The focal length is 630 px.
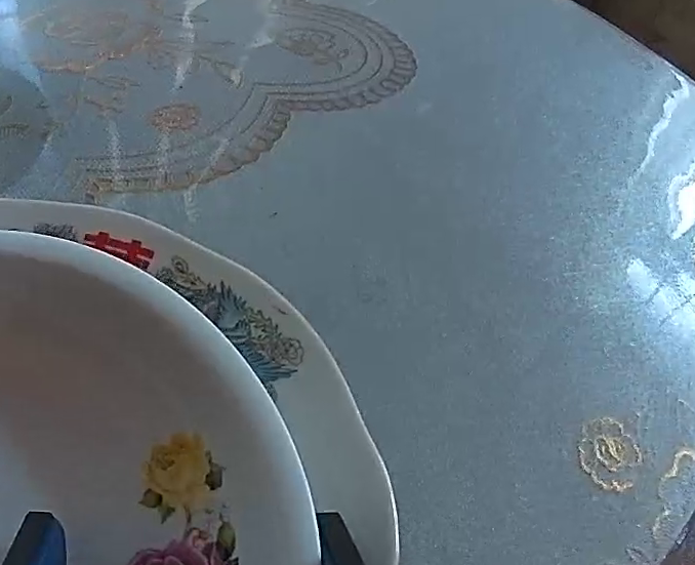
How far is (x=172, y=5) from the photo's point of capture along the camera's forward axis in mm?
327

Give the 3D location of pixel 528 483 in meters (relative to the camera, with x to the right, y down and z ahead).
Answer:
(0.058, 0.058, 0.181)

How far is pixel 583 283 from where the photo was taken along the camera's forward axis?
0.238 metres

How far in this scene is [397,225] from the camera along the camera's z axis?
237 mm

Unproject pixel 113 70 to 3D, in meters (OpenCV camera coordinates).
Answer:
(-0.107, -0.106, 0.278)

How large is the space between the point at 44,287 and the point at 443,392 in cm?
12.3

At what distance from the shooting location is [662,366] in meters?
0.221

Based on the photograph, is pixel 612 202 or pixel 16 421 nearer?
pixel 16 421

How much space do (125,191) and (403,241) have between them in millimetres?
105

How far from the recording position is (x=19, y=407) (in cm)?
12.7

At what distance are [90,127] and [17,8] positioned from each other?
145 mm

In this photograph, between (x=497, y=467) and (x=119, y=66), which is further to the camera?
(x=119, y=66)

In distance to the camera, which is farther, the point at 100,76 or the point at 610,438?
the point at 100,76

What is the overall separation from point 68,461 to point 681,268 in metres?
0.259

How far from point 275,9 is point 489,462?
0.270 metres

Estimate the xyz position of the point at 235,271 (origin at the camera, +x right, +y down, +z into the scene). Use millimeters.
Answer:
(-28, -3, 156)

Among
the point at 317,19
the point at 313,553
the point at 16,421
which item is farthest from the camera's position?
the point at 317,19

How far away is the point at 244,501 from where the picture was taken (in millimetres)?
108

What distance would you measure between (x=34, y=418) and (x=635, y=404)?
0.636ft

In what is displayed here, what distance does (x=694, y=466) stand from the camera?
7.77 inches

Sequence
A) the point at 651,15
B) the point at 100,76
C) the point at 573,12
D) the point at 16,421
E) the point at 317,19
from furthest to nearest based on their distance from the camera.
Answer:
the point at 651,15 > the point at 573,12 > the point at 317,19 > the point at 100,76 > the point at 16,421

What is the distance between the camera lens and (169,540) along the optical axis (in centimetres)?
11.3

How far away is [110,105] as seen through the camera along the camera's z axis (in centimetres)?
26.0
